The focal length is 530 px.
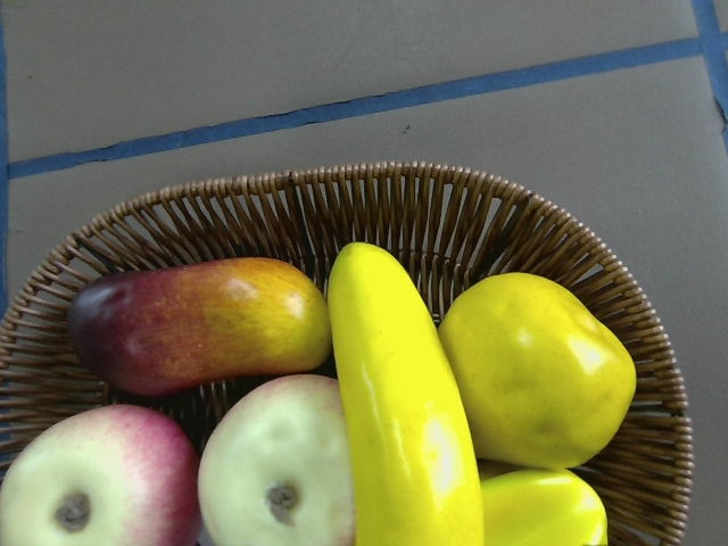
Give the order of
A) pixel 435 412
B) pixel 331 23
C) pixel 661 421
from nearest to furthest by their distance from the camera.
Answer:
pixel 435 412
pixel 661 421
pixel 331 23

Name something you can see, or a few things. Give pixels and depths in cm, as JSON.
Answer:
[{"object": "stubby yellow pear-shaped fruit", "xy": [535, 369], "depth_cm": 18.3}]

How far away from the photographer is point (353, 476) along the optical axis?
17.7cm

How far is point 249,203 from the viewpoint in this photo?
245 mm

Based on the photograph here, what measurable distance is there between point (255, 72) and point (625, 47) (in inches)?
7.86

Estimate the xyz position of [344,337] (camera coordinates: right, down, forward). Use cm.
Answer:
(-0.8, 2.5, 20.1)

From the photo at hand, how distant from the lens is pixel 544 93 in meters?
0.276

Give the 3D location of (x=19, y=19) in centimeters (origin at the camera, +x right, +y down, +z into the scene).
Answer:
(-21.6, -15.7, 32.6)

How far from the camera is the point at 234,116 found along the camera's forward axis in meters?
0.297

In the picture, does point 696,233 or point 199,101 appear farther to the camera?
point 199,101

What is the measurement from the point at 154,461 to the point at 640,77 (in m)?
0.293

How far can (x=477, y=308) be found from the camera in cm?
20.1

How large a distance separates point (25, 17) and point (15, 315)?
20.0 cm

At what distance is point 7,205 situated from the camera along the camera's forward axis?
31.0 centimetres

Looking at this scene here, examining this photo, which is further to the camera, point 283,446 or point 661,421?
point 661,421

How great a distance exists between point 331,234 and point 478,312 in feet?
0.302

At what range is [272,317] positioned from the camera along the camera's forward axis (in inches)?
8.60

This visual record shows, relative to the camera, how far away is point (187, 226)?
260mm
